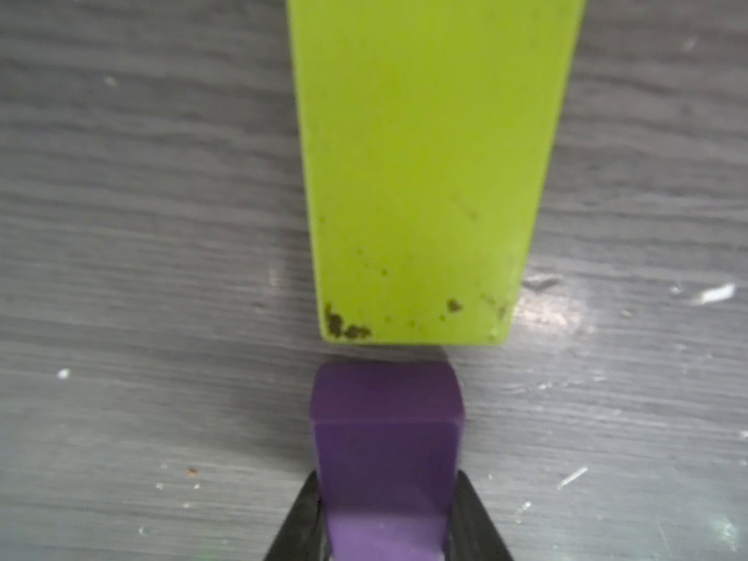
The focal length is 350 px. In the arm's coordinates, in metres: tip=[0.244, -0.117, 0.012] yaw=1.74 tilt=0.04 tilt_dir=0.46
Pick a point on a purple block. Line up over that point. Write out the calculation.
Purple block: at (394, 510)
Going straight down, the gripper lands at: (382, 493)
Gap right in the picture ≈ 0.003 m
Gap up in the picture ≈ 0.013 m (measured in the arm's xy plane; from this camera angle, the point appears below the landing spot)
Picture right, in the arm's axes = (cos(yaw), sin(yaw)) = (cos(1.74), sin(1.74)) = (-0.168, 0.986)
Picture up, in the arm's axes = (-sin(yaw), cos(yaw)) = (-0.986, -0.168)
Move = gap right · picture right + gap up · picture up = 0.003 · (-0.168, 0.986) + 0.013 · (-0.986, -0.168) = (-0.013, 0.001) m
Target = tip + move = (0.244, -0.117) + (-0.013, 0.001) = (0.231, -0.116) m
Distance to move = √((-0.013)² + 0.001²) = 0.013 m
Lined up before moving (within 0.02 m)? 0.013 < 0.02, so yes
